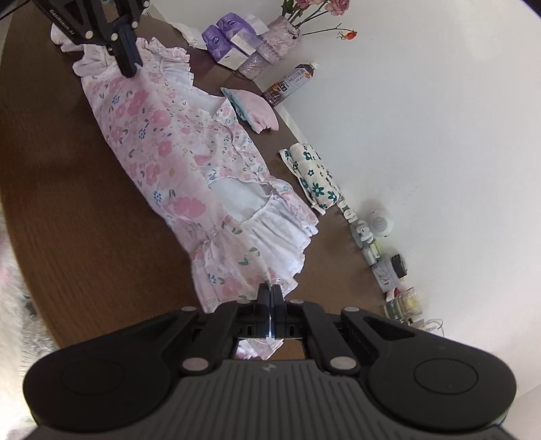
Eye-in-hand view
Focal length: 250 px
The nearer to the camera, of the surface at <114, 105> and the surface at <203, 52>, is the surface at <114, 105>.
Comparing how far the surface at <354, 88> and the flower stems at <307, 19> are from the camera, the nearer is the flower stems at <307, 19>.
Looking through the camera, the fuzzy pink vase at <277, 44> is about 25.2 inches away.
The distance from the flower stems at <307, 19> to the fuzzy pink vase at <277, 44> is 5.0 inches.
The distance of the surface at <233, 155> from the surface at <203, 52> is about 17.0 inches.
